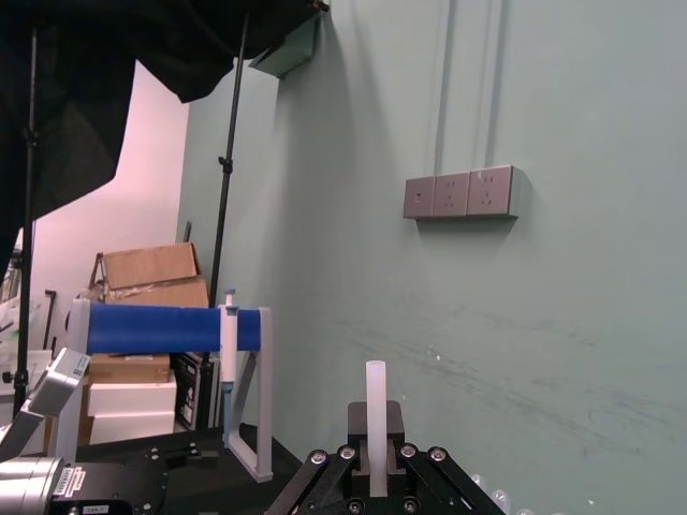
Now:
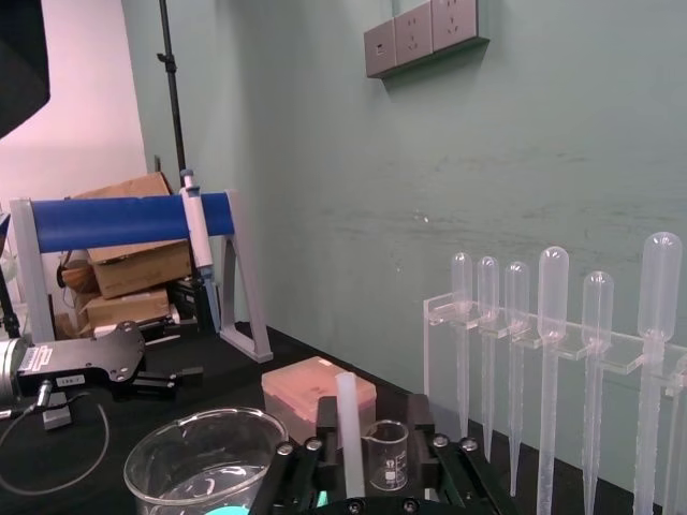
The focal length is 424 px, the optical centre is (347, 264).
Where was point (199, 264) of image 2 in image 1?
[222, 379]
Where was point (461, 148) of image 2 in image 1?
[480, 302]
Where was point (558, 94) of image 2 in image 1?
[574, 281]
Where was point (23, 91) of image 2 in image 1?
[93, 169]
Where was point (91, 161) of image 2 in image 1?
[127, 216]
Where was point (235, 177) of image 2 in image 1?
[261, 265]
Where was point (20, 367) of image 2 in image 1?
[55, 491]
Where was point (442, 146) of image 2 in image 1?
[463, 295]
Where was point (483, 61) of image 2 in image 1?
[510, 233]
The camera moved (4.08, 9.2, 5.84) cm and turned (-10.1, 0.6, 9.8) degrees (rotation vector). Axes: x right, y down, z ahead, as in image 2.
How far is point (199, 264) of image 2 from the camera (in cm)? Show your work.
In image 1: (222, 379)
Lens distortion: small
Corrected for the turn = (222, 379) rotated by (10.1, -0.6, -9.8) degrees = (236, 321)
Shift in y = 321 - 264 = 57 px
Pixels from centre = 321 - 264 = 57 px
Depth = (focal length × move down - pixels from centre × move ahead) / shift = (424 × 9.2 - 57 × 5.84) / 57 = (3900.8 - 332.88) / 57 = 3567.92 / 57 = 62.6 cm
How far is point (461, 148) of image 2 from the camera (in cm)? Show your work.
In image 1: (480, 302)
Lens distortion: small
Corrected for the turn = (480, 302) rotated by (10.1, -0.6, -9.8) degrees = (474, 205)
Shift in y = 205 - 148 = 57 px
Pixels from centre = 205 - 264 = -59 px
Depth = (focal length × move down - pixels from centre × move ahead) / shift = (424 × 9.2 - (-59) × 5.84) / 57 = (3900.8 - (-344.56)) / 57 = 4245.36 / 57 = 74.5 cm
